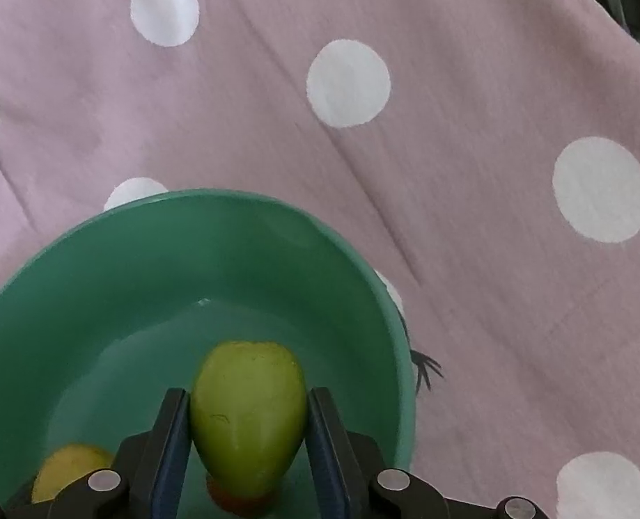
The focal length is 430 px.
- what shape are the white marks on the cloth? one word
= Round
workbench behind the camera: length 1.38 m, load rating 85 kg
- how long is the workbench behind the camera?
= The workbench is 1.38 m long.
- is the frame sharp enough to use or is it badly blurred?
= It's usable, with edges reasonably clear and only slight softness.
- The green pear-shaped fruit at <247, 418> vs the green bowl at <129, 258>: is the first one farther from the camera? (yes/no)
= no
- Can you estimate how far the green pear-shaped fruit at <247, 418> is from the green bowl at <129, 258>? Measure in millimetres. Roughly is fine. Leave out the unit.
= 140
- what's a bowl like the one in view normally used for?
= Holding or serving food
